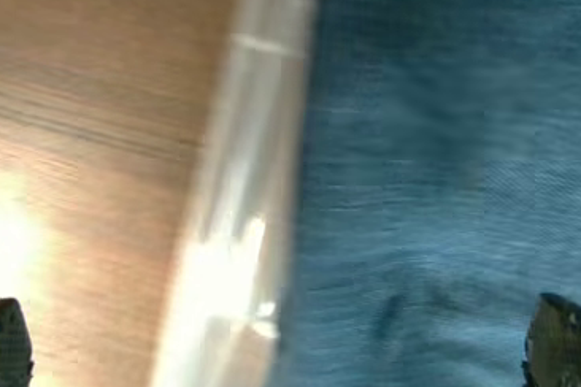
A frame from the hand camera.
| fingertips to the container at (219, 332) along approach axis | 14.1 centimeters |
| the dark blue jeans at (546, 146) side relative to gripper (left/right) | right |
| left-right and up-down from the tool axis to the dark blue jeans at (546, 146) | right 11.9 centimeters, then down 3.0 centimeters |
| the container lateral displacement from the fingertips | left 3.4 centimeters |
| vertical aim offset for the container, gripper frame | down 15.0 centimeters |
